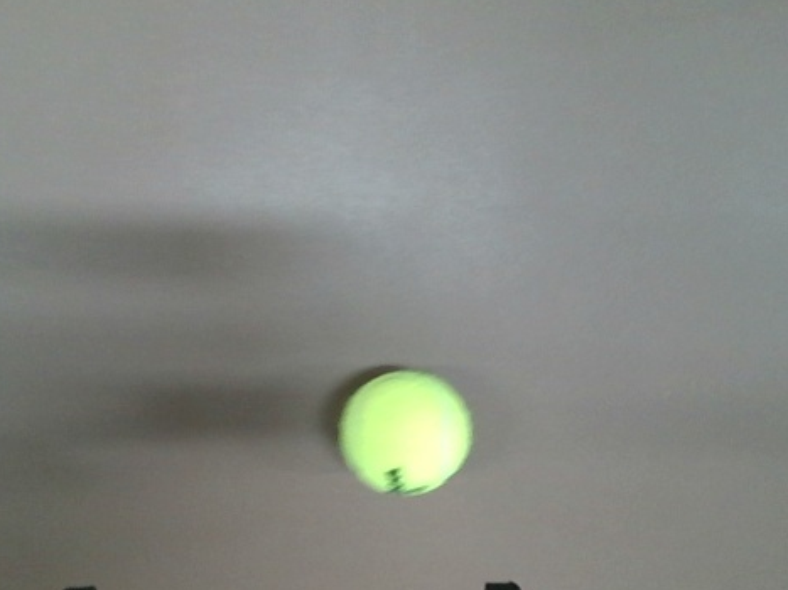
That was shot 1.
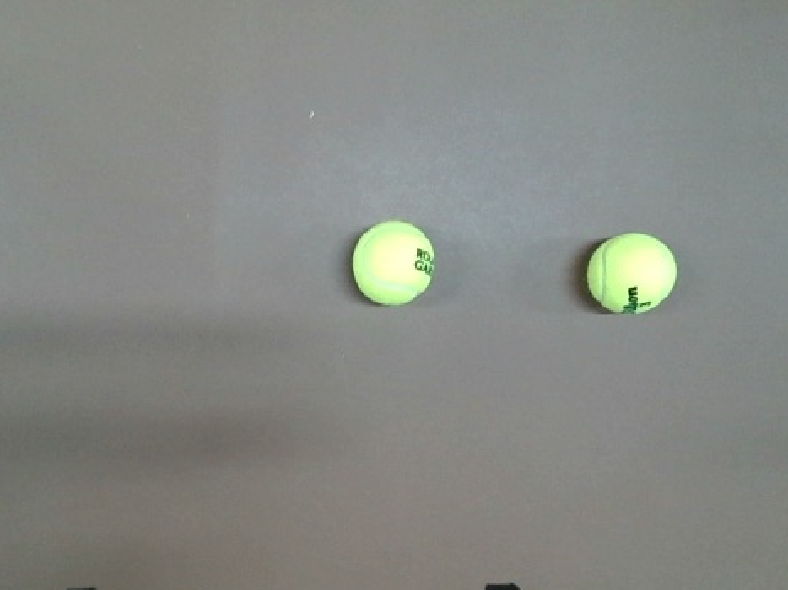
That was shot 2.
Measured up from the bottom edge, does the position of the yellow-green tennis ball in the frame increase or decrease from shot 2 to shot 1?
decrease
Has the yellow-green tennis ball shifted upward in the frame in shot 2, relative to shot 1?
yes
